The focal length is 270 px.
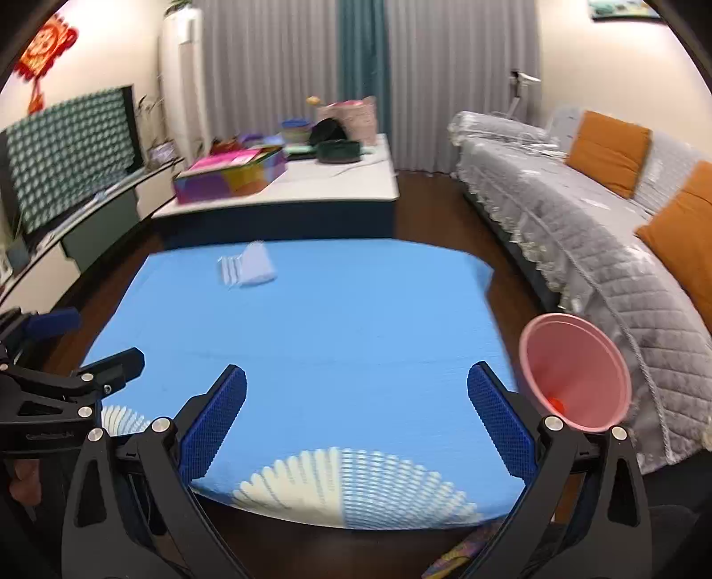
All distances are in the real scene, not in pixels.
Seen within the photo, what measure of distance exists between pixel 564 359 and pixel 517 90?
2.189m

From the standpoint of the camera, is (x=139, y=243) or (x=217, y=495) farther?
(x=139, y=243)

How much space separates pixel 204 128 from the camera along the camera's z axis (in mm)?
1612

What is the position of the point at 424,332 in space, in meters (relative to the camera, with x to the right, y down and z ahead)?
(0.093, 0.054, 0.362)

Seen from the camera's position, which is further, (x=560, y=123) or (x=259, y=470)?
(x=560, y=123)

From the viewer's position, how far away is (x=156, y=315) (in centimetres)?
39.7

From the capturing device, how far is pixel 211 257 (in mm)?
535

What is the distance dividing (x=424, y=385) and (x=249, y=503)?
234 millimetres

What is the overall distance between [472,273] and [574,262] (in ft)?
1.288

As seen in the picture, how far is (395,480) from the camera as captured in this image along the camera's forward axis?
212 millimetres

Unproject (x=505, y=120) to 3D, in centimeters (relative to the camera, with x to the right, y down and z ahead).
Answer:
(102.5, -118.4, 139.1)

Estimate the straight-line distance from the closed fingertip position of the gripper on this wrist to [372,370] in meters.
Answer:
0.199

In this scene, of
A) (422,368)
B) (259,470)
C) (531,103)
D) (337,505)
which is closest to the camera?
(337,505)

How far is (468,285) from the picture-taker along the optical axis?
1.440 feet

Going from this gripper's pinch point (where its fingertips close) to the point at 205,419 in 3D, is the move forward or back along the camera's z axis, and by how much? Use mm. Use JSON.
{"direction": "back", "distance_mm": 59}

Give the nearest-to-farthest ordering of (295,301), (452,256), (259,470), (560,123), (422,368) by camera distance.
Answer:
(259,470), (422,368), (295,301), (452,256), (560,123)

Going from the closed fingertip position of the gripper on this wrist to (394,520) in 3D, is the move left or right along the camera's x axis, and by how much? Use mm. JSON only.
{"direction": "right", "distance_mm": 34}

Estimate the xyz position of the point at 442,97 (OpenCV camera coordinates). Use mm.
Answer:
(700, -1566, 1706)

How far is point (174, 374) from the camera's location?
30.6 cm

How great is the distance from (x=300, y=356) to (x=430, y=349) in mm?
168

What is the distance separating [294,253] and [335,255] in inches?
3.26

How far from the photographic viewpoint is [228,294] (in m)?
0.435

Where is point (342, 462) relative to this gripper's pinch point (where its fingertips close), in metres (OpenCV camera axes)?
(-0.014, 0.129, 0.100)

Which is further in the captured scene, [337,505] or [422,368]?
[422,368]

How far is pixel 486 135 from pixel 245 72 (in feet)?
6.477

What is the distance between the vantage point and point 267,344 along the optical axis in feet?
1.155

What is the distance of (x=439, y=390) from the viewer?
29.1 centimetres
